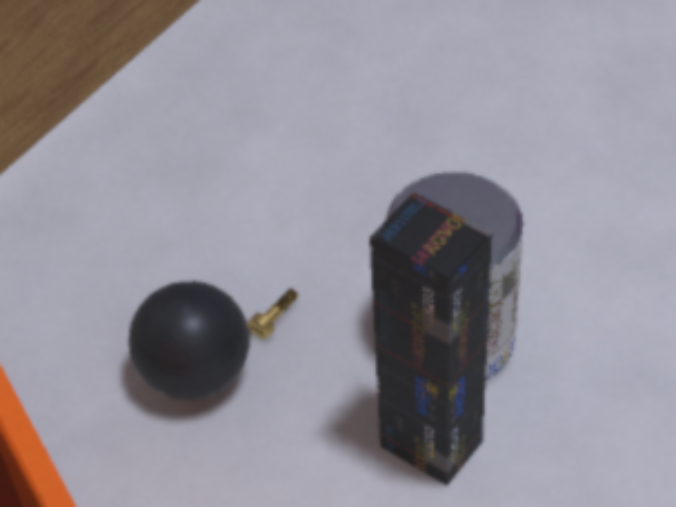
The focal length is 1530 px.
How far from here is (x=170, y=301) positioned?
0.85 metres

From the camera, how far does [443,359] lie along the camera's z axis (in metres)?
0.75

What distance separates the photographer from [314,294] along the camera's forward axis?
931mm

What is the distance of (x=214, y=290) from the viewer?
0.86 m

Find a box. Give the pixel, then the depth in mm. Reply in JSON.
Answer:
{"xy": [430, 334], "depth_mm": 743}

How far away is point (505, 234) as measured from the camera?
80.9 cm

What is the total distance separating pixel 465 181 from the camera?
2.741 feet

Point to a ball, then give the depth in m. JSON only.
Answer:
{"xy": [190, 341], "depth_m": 0.838}

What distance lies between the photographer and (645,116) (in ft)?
3.33

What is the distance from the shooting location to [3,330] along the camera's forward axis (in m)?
0.93
